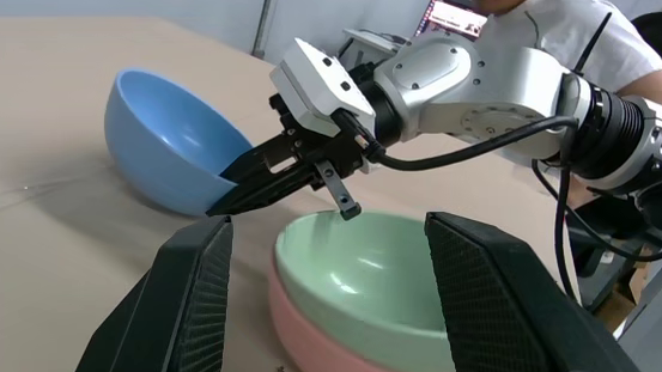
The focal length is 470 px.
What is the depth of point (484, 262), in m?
0.07
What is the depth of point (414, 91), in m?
0.29
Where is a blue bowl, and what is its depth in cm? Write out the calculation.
Location: (147, 133)
Edge pixels: (108, 103), (231, 188)
Apparent size = √((231 - 108)² + (188 - 103)²) = 150 px
Actual size ≈ 9.9 cm
Distance = focal length × actual size / apparent size = 470 × 9.9 / 150 = 31.0 cm
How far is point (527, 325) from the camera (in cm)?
6.1
